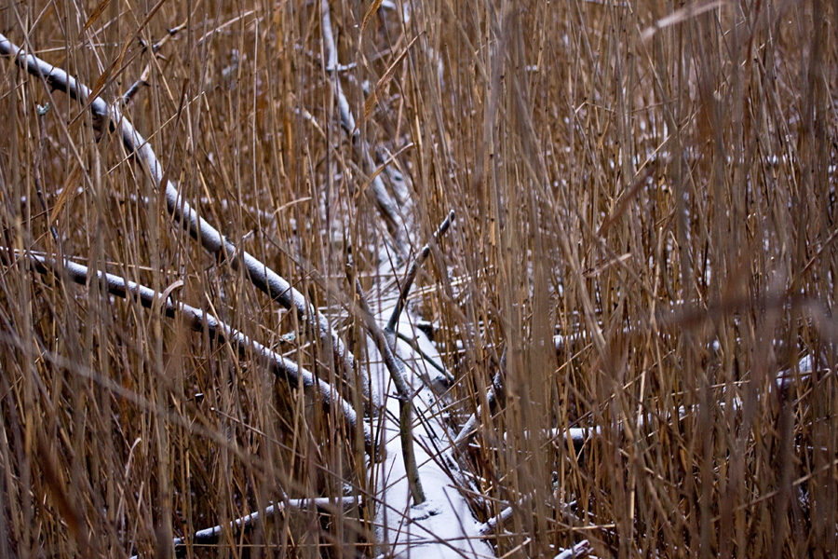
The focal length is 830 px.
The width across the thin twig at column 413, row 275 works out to 0.03 metres.
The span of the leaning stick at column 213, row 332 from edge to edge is 0.06 metres.
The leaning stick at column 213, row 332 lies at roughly 2.64 metres from the camera.
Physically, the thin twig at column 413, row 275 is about 0.46 metres in length.
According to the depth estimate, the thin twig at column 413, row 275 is 2.64 metres from the camera.
